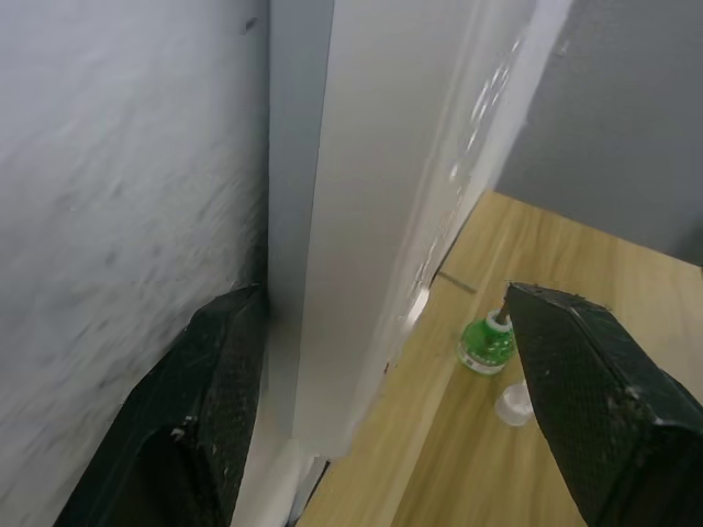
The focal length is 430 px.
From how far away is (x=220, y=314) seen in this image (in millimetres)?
76

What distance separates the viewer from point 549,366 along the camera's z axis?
7.7 centimetres

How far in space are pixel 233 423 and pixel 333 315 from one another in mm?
30

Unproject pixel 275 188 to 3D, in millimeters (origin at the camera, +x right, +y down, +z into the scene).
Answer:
(-13, -12, 76)

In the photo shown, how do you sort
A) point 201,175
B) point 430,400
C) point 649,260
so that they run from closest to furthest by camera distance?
1. point 201,175
2. point 430,400
3. point 649,260

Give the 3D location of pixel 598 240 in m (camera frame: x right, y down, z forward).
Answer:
(0.321, -0.022, 0.554)

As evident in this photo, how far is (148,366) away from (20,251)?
0.036 meters

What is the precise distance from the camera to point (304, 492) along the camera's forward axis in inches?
10.56

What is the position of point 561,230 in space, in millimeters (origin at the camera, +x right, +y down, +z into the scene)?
(277, -36, 560)

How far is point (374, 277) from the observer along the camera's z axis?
0.273ft

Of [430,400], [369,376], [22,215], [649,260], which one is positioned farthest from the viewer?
[649,260]

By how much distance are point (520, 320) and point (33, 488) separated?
89 mm

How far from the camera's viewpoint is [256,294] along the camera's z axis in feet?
0.277

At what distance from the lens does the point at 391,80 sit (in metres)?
0.061

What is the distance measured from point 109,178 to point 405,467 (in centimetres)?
29.9

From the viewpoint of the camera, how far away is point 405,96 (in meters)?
0.062

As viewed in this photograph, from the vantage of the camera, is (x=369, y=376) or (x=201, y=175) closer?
(x=201, y=175)

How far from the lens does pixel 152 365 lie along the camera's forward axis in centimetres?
8.1

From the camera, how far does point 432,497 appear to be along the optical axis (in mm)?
287

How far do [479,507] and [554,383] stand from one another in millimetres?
259

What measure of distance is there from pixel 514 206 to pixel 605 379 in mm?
569

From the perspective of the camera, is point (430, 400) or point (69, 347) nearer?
point (69, 347)

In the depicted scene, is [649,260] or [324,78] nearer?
[324,78]
